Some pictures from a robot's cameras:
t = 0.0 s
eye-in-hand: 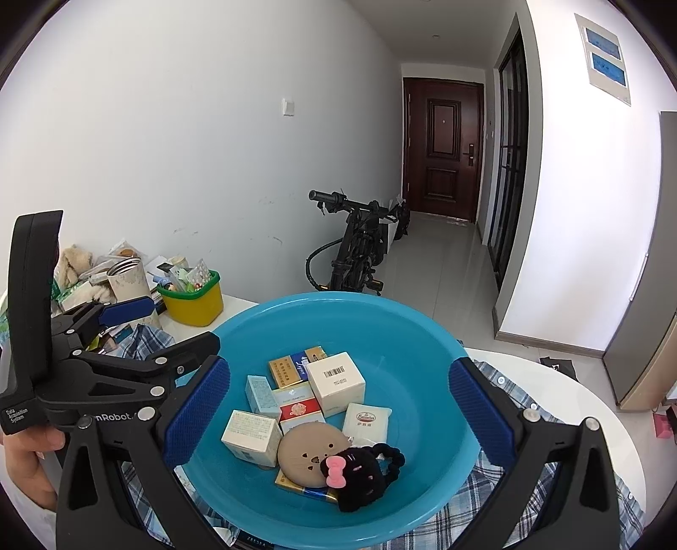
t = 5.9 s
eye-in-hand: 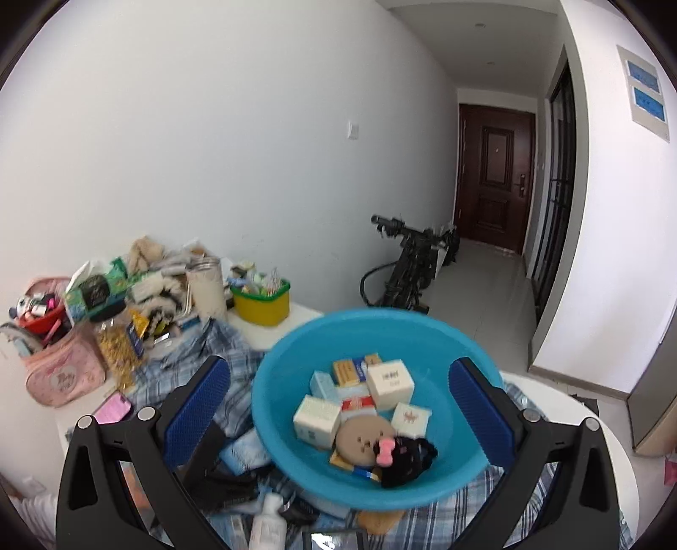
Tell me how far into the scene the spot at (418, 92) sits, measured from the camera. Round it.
6 ft
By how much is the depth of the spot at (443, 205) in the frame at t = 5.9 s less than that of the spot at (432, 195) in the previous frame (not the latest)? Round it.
2 ft
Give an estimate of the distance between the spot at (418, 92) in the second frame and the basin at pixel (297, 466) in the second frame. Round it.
8 ft
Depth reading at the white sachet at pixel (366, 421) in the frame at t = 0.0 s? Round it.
1 ft
